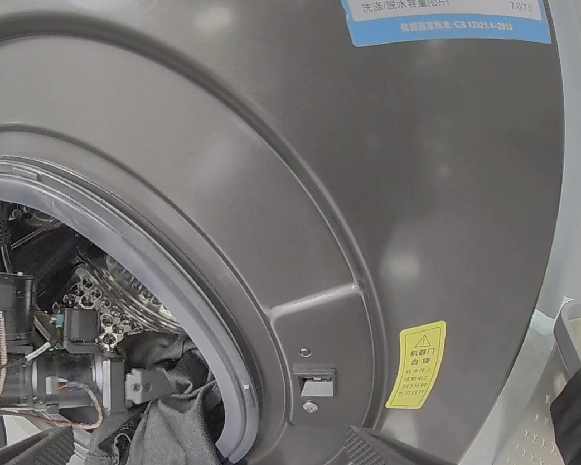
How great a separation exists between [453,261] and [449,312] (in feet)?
0.072

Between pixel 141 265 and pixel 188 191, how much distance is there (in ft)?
0.128

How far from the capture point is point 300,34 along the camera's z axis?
7.5 centimetres

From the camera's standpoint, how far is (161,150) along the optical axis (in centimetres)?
9.9

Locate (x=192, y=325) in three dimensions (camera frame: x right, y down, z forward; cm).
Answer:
(-4.4, 4.3, 12.4)

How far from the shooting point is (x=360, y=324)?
0.119 m

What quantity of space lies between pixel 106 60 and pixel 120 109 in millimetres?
19

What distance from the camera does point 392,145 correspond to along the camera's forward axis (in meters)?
0.086

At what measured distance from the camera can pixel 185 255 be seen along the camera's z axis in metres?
0.118

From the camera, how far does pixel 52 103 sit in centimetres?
9.2

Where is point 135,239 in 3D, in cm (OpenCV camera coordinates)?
(-6.4, 0.1, 11.0)

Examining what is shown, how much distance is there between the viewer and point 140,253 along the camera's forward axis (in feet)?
0.367

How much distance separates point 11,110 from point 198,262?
11.7cm

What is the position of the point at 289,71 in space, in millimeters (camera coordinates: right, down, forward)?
(2, -45, 80)

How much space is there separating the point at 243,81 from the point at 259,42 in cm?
1.2

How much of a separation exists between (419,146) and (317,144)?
0.097ft

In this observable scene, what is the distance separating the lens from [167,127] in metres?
0.095

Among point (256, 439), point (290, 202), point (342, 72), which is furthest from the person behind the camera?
point (256, 439)

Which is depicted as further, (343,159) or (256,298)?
(256,298)

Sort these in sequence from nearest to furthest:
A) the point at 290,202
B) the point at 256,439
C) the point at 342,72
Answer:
the point at 342,72 → the point at 290,202 → the point at 256,439

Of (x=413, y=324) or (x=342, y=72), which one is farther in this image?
(x=413, y=324)

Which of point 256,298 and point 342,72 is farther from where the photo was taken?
point 256,298

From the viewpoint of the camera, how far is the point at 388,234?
0.098 m
